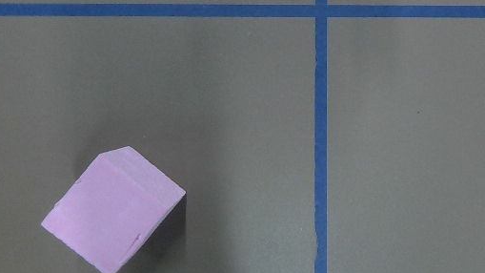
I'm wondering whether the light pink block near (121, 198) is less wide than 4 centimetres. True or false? false
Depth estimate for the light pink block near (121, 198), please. 294 millimetres
